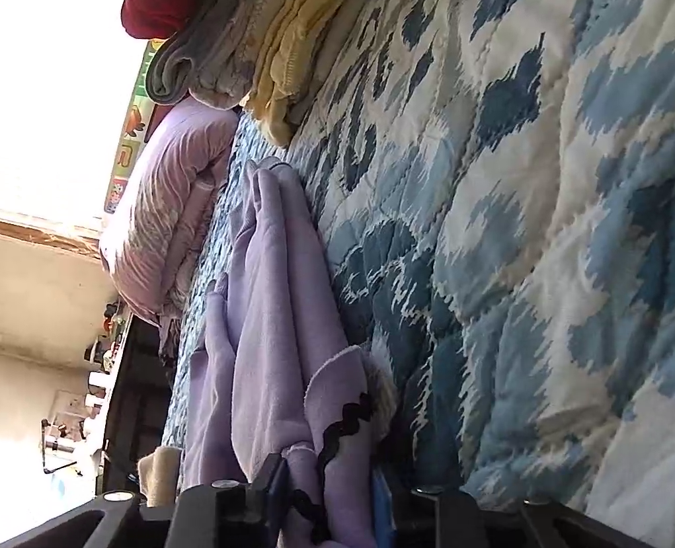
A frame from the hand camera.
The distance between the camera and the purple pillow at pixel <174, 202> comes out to 52.4 inches.
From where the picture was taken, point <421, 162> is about 7.5 inches away.
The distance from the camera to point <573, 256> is 4.2 inches.
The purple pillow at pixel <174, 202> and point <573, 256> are 52.8 inches apart.
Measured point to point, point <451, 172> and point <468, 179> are 0.5 inches apart.
